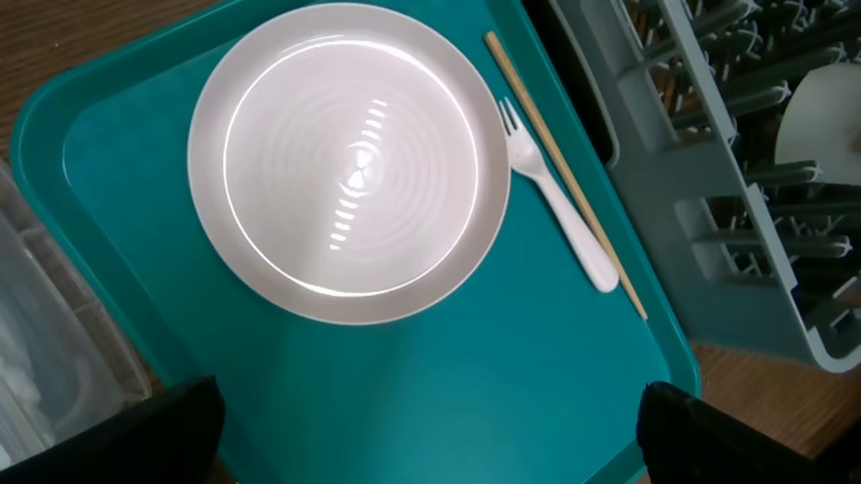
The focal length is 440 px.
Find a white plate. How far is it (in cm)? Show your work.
Location: (347, 162)
Opposite edges: (189, 164), (507, 164)
Size in the image = 507 - 189 = 318 px
Actual size ≈ 18.4 cm
Distance from the camera = focal length × actual size / size in the image = 440 × 18.4 / 318 = 25.5 cm
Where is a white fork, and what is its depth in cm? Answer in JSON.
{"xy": [525, 153], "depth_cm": 29.7}
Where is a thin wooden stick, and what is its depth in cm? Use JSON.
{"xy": [498, 49], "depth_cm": 29.0}
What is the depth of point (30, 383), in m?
0.22
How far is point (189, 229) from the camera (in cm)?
24.9
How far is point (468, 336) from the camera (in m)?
0.30
